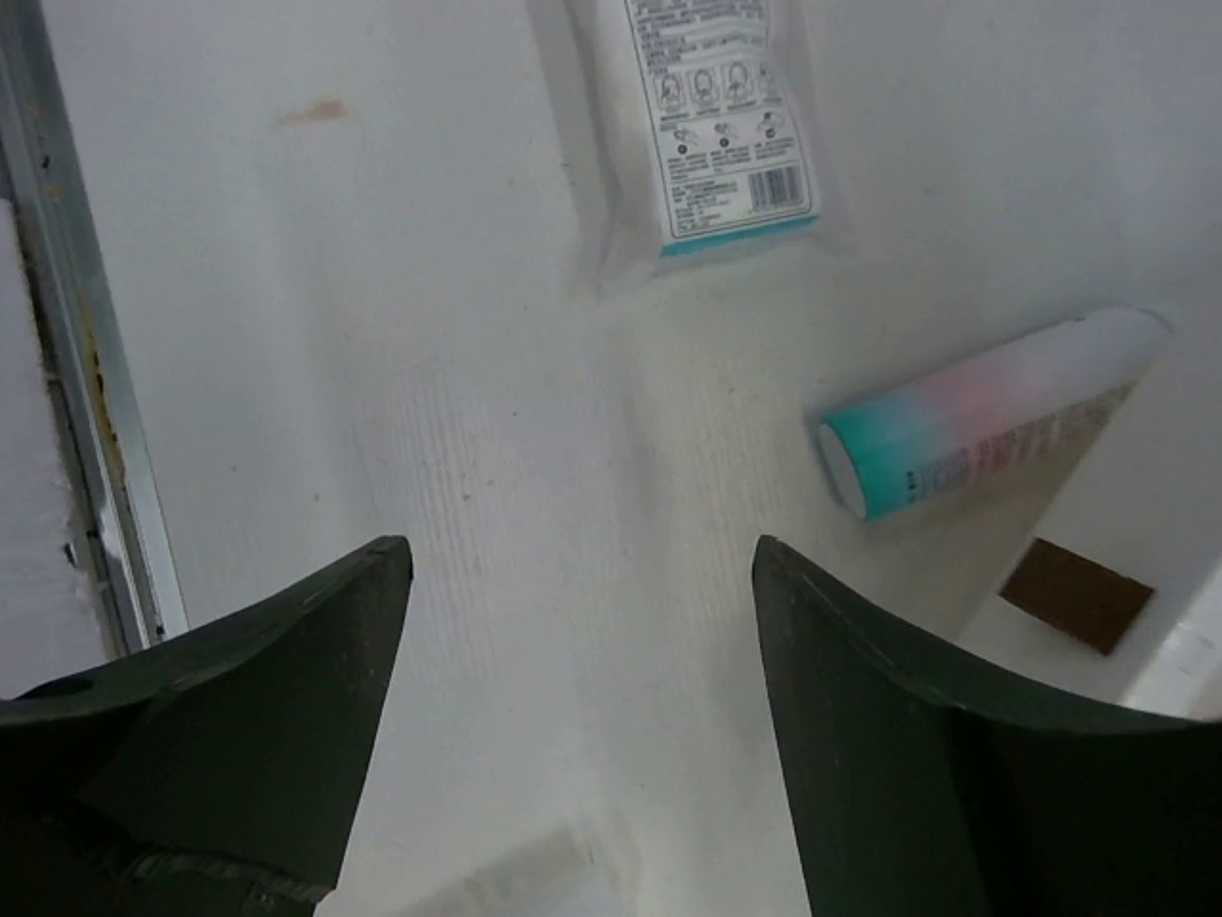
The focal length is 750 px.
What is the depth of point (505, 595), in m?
0.318
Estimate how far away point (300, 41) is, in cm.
29.3
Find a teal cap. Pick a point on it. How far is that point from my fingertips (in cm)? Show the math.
Where the fingertips would meet: pixel (579, 553), depth ≈ 14.9 cm
Teal cap: pixel (883, 451), depth ≈ 26.3 cm
Ahead = object depth − fingertip depth = 26.3 − 14.9 = 11.4 cm
Right of the fingertips ≈ 10.2 cm
Down from the fingertips ≈ -2.3 cm
Distance = √(ahead² + right² + down²) = √(11.4² + 10.2² + (-2.3)²) = 15.5 cm
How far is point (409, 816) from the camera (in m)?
0.333
